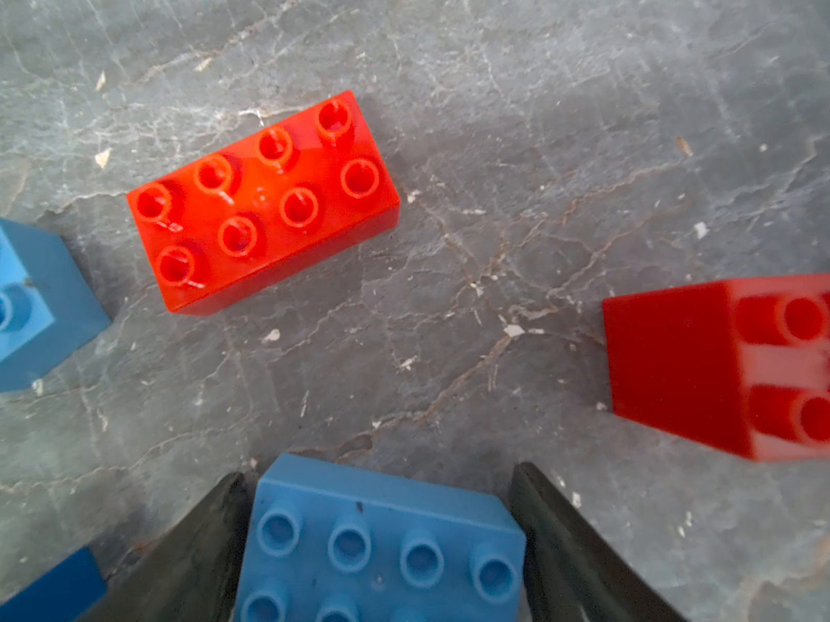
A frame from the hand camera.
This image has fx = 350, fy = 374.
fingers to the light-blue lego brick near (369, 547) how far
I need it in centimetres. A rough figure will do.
2 centimetres

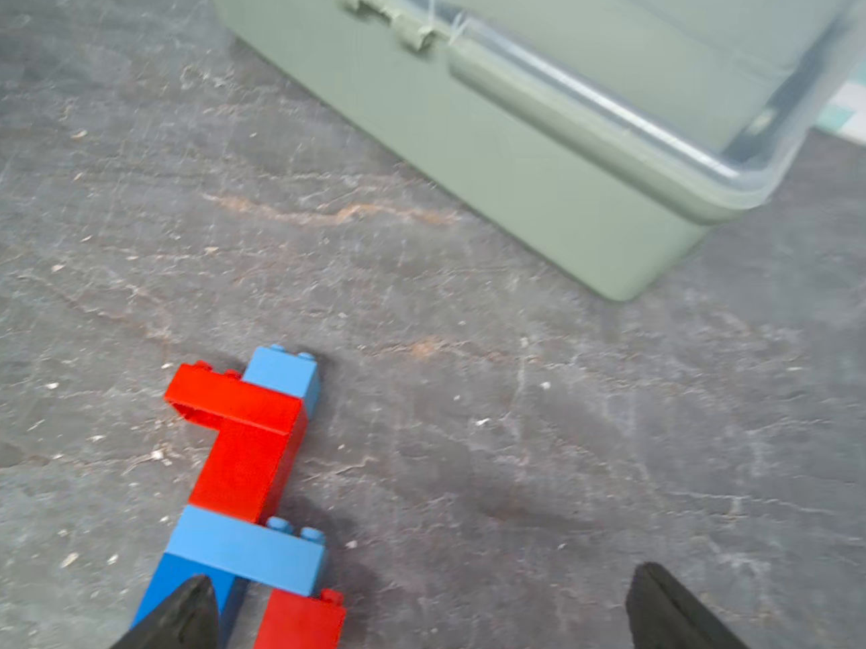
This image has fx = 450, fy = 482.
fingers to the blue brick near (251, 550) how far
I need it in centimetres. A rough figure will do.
12 centimetres

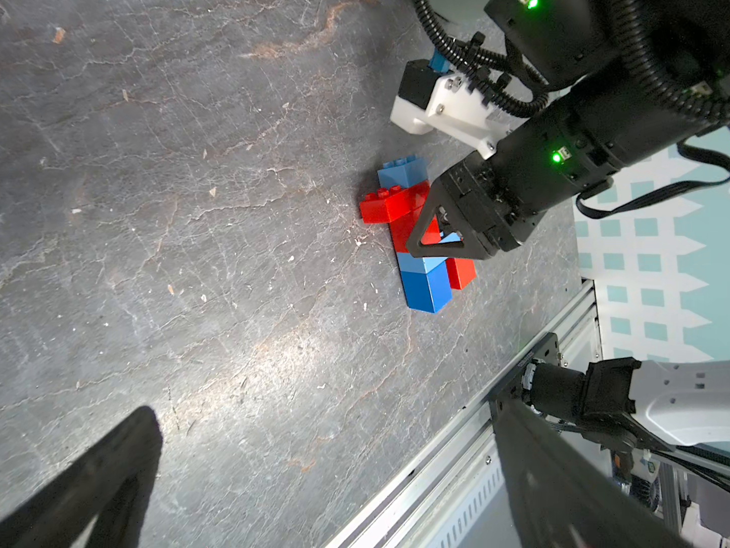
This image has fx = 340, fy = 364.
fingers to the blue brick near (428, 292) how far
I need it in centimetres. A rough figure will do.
25 centimetres

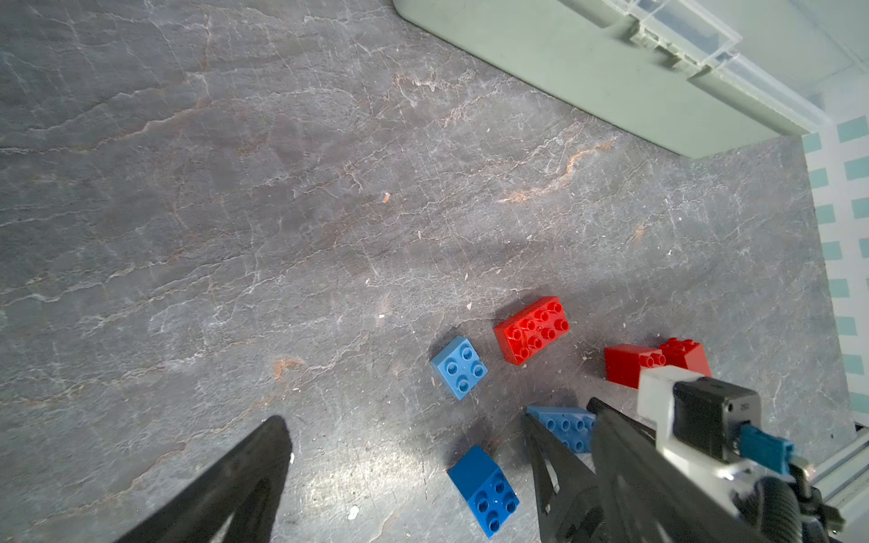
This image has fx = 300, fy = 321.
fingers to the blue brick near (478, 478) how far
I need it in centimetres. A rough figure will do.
17 centimetres

